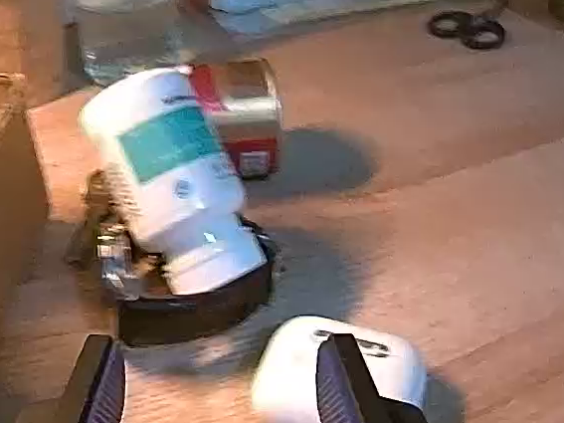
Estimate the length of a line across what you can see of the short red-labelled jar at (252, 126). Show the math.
Real size ≈ 5.5 cm
Edge pixels: (224, 60), (273, 173)
Size in pixels = √((273 - 224)² + (173 - 60)²) = 123 px
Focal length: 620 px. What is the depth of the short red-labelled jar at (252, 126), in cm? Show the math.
Depth = focal length × real size / size in pixels = 620 × 5.5 / 123 = 27.7 cm
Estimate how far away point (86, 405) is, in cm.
9.1
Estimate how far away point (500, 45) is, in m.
0.40
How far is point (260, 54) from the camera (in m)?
0.40
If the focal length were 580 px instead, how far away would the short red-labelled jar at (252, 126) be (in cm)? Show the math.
Depth = focal length × real size / size in pixels = 580 × 5.5 / 123 = 25.9 cm
